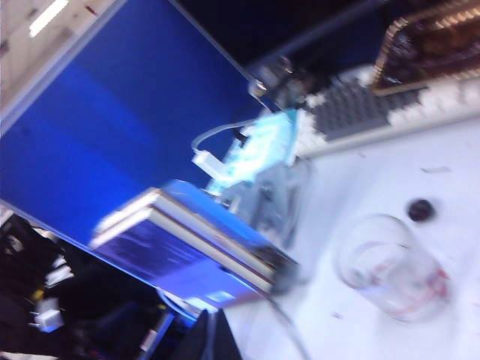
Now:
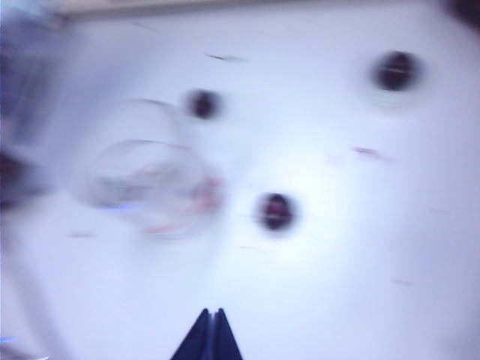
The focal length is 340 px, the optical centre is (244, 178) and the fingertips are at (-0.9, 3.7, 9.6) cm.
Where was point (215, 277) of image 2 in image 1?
[452, 357]
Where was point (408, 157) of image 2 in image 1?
out of view
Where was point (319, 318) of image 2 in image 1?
out of view
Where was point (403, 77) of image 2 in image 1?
out of view
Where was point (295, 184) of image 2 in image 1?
out of view
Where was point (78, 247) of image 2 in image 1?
[334, 325]
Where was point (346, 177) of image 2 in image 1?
out of view
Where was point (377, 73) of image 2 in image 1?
out of view
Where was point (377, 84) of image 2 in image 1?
out of view
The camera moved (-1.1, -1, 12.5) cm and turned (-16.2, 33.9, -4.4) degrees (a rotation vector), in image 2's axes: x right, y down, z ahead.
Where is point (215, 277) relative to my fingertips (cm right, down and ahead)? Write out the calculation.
In image 1: (452, 357)
Lens distortion: small
Corrected for the turn = (452, 357) rotated by (16.2, -33.9, 4.4) degrees = (214, 236)
Parallax in y = 236 - 277 = -41 px
Pixels from centre = 236 - 178 = 58 px
Depth = (focal length * move down - pixels from centre * move ahead) / parallax = (340 * (-1) - 58 * 12.5) / (-41) = (-340 - 725) / (-41) = -1065 / (-41) = 26.0 cm
Right of the camera = (x - centre x) * depth / focal length = (215 - 244) * 26.0 / 340 = -2.2 cm
Down from the camera = (y - centre y) * depth / focal length = (277 - 178) * 26.0 / 340 = 7.6 cm
Offset = (right, down, depth) - fingertips = (-2.2, 7.6, 26.0) - (-0.9, 3.7, 9.6) = (-1.3, 3.9, 16.4) cm
Would the fingertips close on that exact spot? no
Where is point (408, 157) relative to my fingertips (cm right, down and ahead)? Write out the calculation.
In image 1: out of view, so can't triangulate
Depth ≈ 26.5 cm
Right of the camera = (x - centre x) * depth / focal length = (408 - 244) * 26.5 / 340 = 12.8 cm
Down from the camera = (y - centre y) * depth / focal length = (157 - 178) * 26.5 / 340 = -1.6 cm
Offset = (right, down, depth) - fingertips = (12.8, -1.6, 26.5) - (-0.9, 3.7, 9.6) = (13.7, -5.3, 16.9) cm
Would the fingertips close on that exact spot? no
